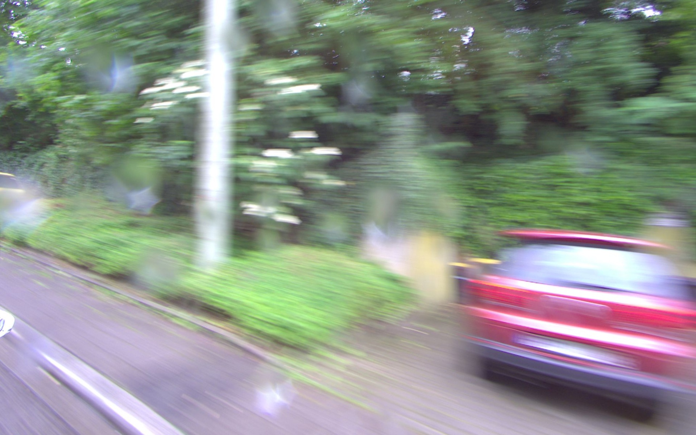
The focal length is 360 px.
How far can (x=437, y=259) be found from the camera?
7587 millimetres

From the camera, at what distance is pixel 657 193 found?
6.99 metres

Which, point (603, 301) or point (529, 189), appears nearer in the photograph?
point (603, 301)

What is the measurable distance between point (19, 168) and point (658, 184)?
2213 centimetres

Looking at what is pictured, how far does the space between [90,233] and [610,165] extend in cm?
1006

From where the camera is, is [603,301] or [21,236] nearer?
[603,301]

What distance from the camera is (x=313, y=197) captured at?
6881 millimetres

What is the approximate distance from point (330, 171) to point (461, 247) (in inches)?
164

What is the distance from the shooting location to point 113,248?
5.51 meters

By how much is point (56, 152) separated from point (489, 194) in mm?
15893

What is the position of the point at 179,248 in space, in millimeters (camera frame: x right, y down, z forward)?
(-2490, 295, 5246)

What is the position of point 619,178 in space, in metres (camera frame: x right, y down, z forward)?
(5.52, -0.95, 7.31)

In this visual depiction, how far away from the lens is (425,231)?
657cm

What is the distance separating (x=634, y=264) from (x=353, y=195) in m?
4.44

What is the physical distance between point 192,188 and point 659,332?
18.5 ft

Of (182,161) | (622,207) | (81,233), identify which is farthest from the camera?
(622,207)

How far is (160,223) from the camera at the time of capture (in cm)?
737

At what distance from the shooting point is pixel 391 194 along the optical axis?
20.2 ft

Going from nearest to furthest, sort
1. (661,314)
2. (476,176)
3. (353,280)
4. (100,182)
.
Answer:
(661,314), (353,280), (476,176), (100,182)

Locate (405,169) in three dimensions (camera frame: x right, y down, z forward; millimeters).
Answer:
(952, -942, 6102)

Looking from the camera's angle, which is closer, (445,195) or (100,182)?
(445,195)

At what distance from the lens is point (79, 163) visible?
1231 cm

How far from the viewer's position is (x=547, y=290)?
3.10 meters
